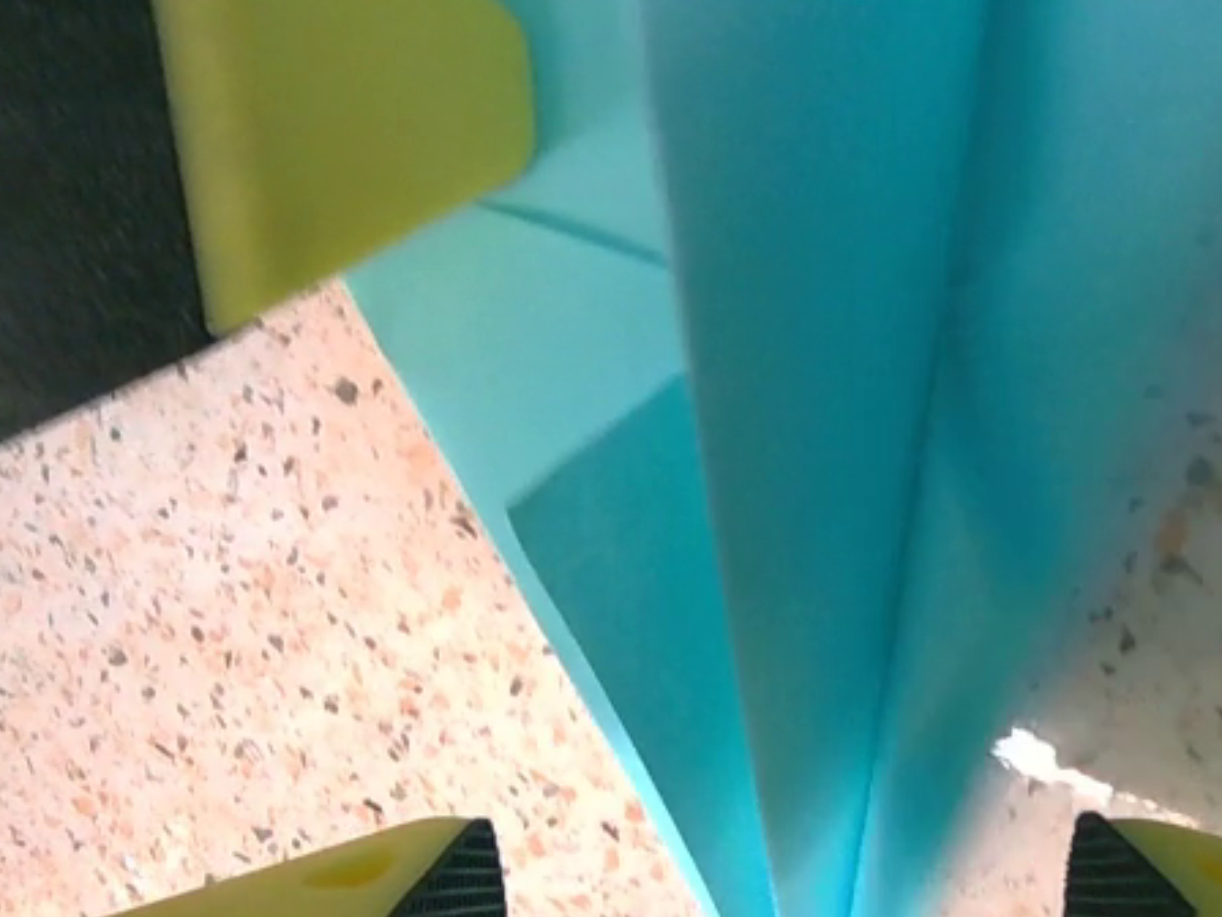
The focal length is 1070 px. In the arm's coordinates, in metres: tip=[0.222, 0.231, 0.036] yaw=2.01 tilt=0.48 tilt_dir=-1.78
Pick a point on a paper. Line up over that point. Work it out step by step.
Paper: at (1067, 61)
Going straight down, the gripper lands at: (881, 745)
Error right in the image ≈ 0.018 m
Error up in the image ≈ 0.070 m
Image right, in the arm's axes = (cos(yaw), sin(yaw)) = (cos(2.01), sin(2.01)) = (-0.425, 0.905)
Image up, in the arm's axes = (-sin(yaw), cos(yaw)) = (-0.905, -0.425)
Move = error right × image right + error up × image up = 0.018 × (-0.425, 0.905) + 0.070 × (-0.905, -0.425) = (-0.071, -0.013) m
Target = tip + move = (0.222, 0.231) + (-0.071, -0.013) = (0.151, 0.218) m
Distance to move = √((-0.071)² + (-0.013)²) = 0.072 m
Lined up before moving (within 0.02 m)? 0.072 ≥ 0.02, so no
